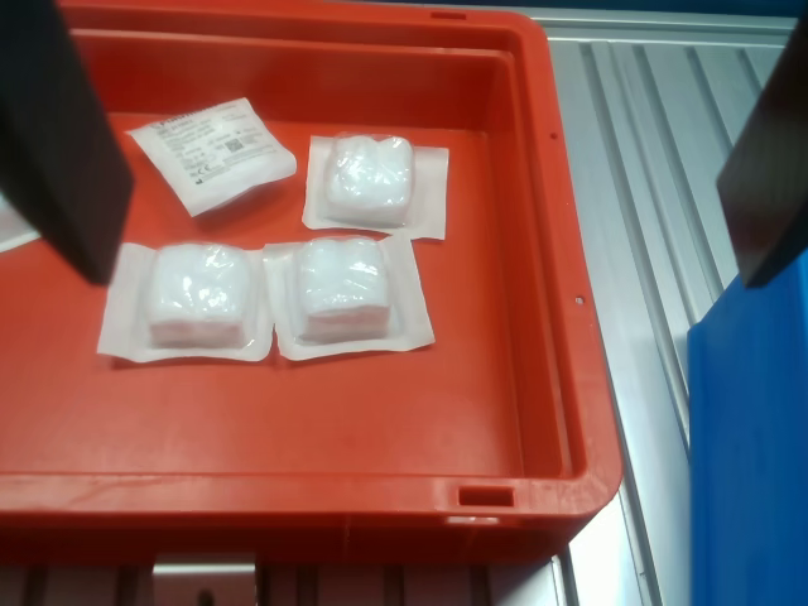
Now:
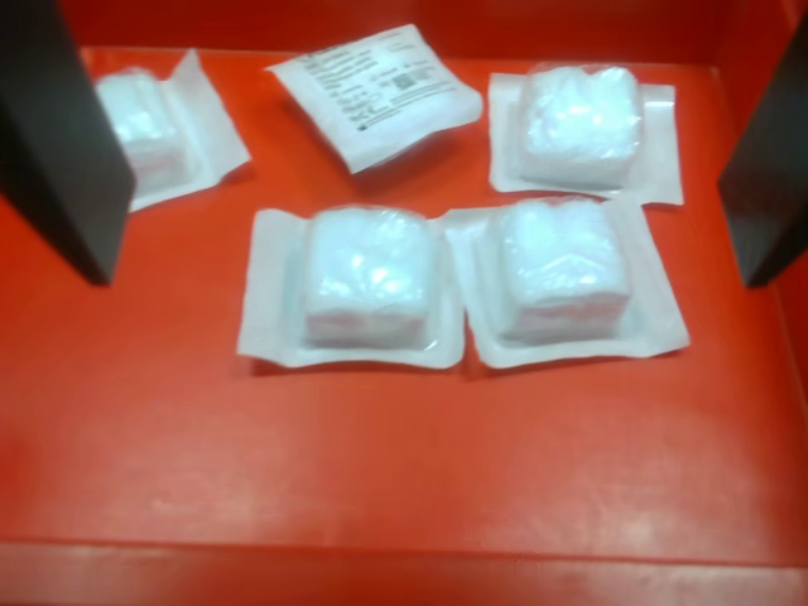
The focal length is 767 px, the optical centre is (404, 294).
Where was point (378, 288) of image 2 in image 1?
[202, 304]
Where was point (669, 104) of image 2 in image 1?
[445, 162]
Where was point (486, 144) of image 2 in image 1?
[303, 191]
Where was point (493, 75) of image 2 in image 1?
[312, 137]
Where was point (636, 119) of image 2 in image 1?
[408, 177]
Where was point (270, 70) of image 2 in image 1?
[130, 133]
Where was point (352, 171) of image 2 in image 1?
[191, 214]
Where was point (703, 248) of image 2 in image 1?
[457, 271]
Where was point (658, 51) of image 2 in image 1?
[439, 120]
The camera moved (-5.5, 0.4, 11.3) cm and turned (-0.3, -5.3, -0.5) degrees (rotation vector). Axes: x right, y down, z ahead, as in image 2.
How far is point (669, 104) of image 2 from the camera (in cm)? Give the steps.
Match in image 1: (445, 162)
Lens distortion: small
Without the rotation = (445, 162) rotated by (0.3, 5.3, 0.5) degrees = (518, 157)
Disparity in x = 518 − 669 = -151 px
Pixels from centre = 518 − 404 = 114 px
Depth = (focal length × move right − pixels from centre × move ahead) ÷ disparity = (767 × (-5.5) − 114 × 11.3) ÷ (-151) = (-4218.5 − 1288.2) ÷ (-151) = -5506.7 ÷ (-151) = 36.5 cm
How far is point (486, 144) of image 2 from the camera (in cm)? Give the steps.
Match in image 1: (303, 191)
Lens distortion: small
Without the rotation = (303, 191) rotated by (0.3, 5.3, 0.5) degrees = (375, 187)
Disparity in x = 375 − 486 = -111 px
Pixels from centre = 375 − 404 = -29 px
Depth = (focal length × move right − pixels from centre × move ahead) ÷ disparity = (767 × (-5.5) − (-29) × 11.3) ÷ (-111) = (-4218.5 − (-327.7)) ÷ (-111) = -3890.8 ÷ (-111) = 35.1 cm
